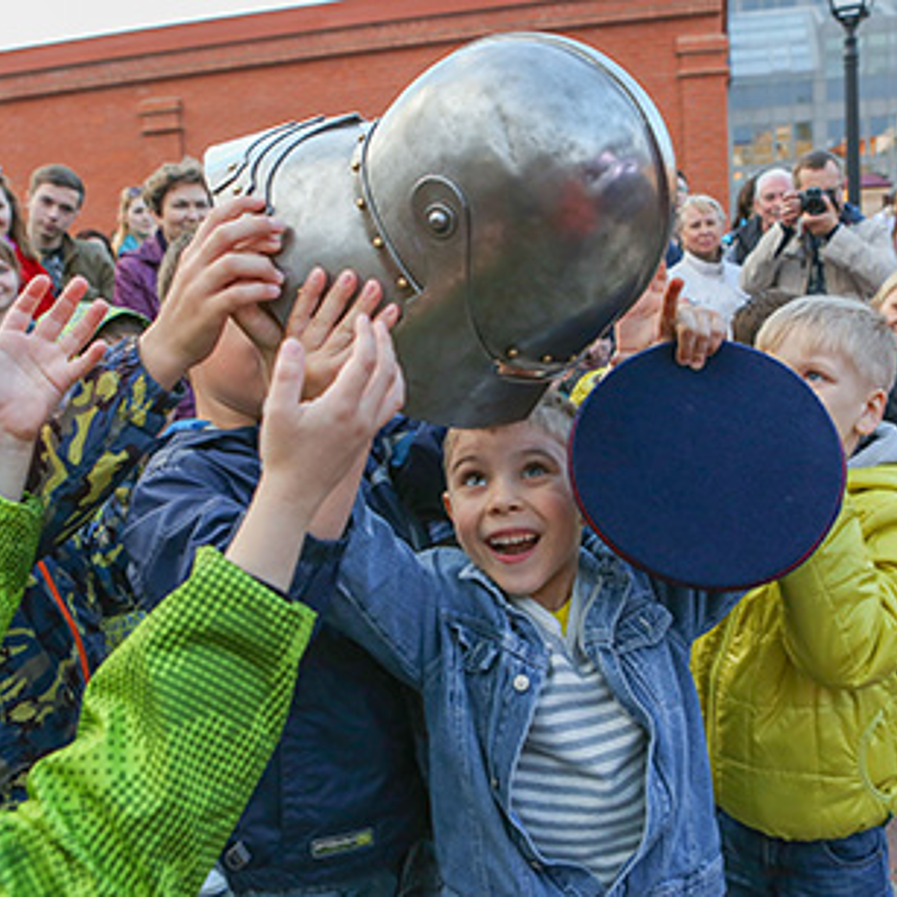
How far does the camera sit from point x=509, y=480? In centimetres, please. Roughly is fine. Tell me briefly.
Roughly 115 centimeters from the viewpoint.
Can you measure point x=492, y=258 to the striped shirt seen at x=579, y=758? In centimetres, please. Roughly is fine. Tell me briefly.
Roughly 42 centimeters.
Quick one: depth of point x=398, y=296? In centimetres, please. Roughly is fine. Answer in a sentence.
It's 96 centimeters away.
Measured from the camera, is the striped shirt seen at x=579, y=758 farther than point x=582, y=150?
yep
